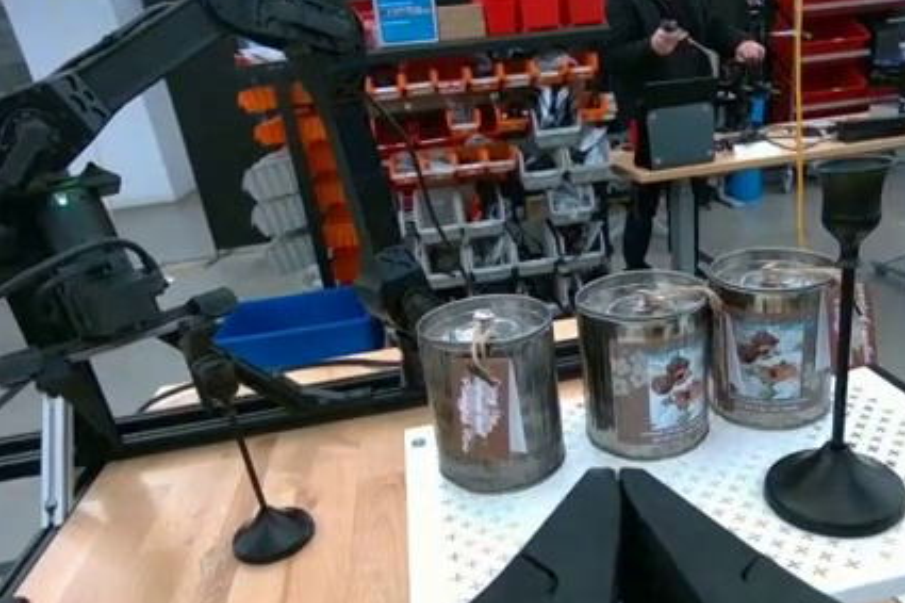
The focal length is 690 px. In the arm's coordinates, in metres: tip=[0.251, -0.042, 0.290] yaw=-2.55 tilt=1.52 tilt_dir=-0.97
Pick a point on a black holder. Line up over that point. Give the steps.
Black holder: pixel (837, 480)
Going straight down, the gripper lands: below the image
Offset right in the image ≈ 0.117 m
Offset up in the image ≈ 0.200 m
Image right, in the arm's axes = (cos(yaw), sin(yaw)) = (cos(-2.55), sin(-2.55)) = (-0.830, -0.558)
Image up, in the arm's axes = (-sin(yaw), cos(yaw)) = (0.558, -0.830)
Move = offset right * image right + offset up * image up = 0.117 * (-0.830, -0.558) + 0.200 * (0.558, -0.830) = (0.014, -0.231) m
Target = tip + move = (0.251, -0.042) + (0.014, -0.231) = (0.265, -0.273) m
Length of the move = sqrt(0.014^2 + (-0.231)^2) = 0.231 m
Already lined up (within 0.02 m)? 0.231 >= 0.02, so no
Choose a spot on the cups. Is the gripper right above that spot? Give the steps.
Cups: pixel (642, 363)
Going straight down, the gripper lands: below the image
Offset right in the image ≈ 0.031 m
Offset up in the image ≈ 0.258 m
Image right, in the arm's axes = (cos(yaw), sin(yaw)) = (cos(-2.55), sin(-2.55)) = (-0.830, -0.558)
Image up, in the arm's axes = (-sin(yaw), cos(yaw)) = (0.558, -0.830)
Move = offset right * image right + offset up * image up = 0.031 * (-0.830, -0.558) + 0.258 * (0.558, -0.830) = (0.118, -0.231) m
Target = tip + move = (0.251, -0.042) + (0.118, -0.231) = (0.369, -0.273) m
Length of the move = sqrt(0.118^2 + (-0.231)^2) = 0.259 m
Lined up (within 0.02 m)? 0.259 >= 0.02, so no
